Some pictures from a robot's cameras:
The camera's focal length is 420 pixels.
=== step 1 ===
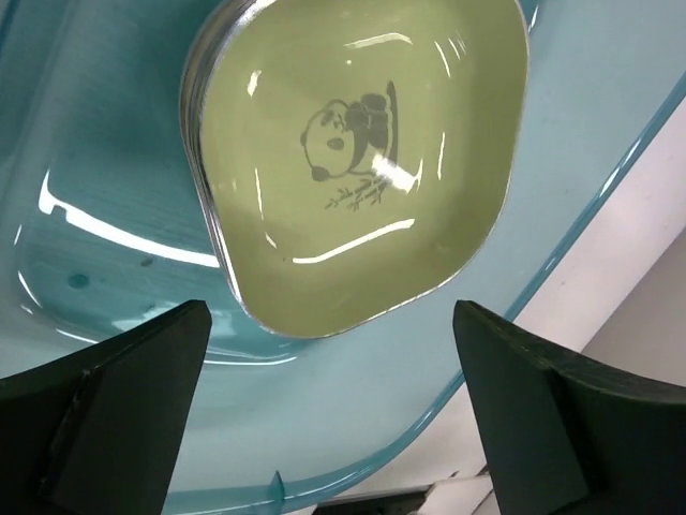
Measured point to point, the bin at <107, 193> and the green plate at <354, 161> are 11.4 cm apart.
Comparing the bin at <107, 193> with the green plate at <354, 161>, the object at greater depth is the green plate.
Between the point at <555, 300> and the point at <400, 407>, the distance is 19.9 cm.
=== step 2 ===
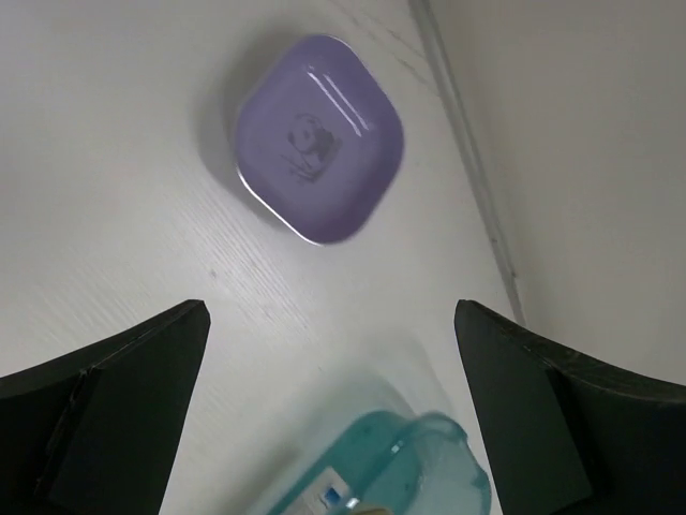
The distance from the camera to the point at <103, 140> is 26.7 cm.
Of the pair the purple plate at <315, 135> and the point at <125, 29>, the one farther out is the purple plate at <315, 135>.
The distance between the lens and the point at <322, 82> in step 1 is 18.7 cm.
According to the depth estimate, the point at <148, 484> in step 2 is 10.7 cm from the camera.
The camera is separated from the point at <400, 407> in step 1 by 38.9 cm.
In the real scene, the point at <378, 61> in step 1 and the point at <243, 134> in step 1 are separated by 7.1 cm, point to point.
